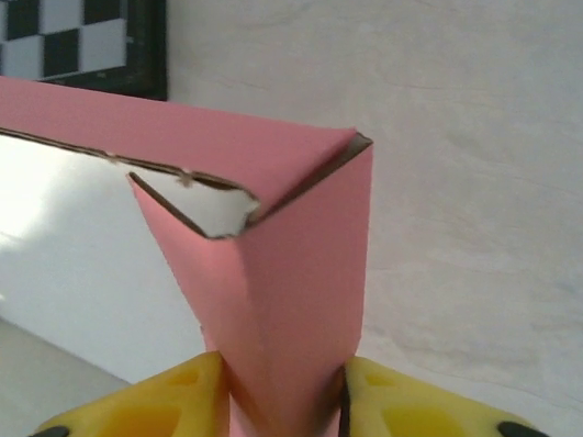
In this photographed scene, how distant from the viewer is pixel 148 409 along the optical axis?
7.1cm

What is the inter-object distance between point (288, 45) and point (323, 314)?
32.0 cm

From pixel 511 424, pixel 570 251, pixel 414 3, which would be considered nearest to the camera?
pixel 511 424

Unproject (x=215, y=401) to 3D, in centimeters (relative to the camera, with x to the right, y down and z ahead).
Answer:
(-1.3, 3.2, 7.5)

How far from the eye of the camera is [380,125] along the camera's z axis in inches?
13.13

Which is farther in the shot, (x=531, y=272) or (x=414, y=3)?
(x=414, y=3)

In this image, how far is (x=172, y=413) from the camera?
7.0 centimetres

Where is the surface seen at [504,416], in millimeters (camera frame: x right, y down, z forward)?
(33, 31, 67)

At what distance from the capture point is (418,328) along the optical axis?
31.2 centimetres

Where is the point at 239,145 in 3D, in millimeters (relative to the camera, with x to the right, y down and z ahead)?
(-9, -13, 76)

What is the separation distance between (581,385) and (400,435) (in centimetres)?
28.6

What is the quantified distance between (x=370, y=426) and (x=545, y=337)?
28.5 centimetres

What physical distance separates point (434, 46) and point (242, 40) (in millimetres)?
156

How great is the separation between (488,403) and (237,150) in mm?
299

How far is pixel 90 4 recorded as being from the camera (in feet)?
1.154

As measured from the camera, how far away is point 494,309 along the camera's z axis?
0.996 ft

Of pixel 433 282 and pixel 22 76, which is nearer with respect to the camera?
pixel 433 282

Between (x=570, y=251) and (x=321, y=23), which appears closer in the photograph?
(x=570, y=251)

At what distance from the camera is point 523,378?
11.63 inches

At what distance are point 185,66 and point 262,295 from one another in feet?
1.157

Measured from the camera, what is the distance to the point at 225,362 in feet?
0.281

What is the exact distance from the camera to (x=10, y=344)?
190 millimetres

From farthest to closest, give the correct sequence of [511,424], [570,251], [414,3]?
1. [414,3]
2. [570,251]
3. [511,424]
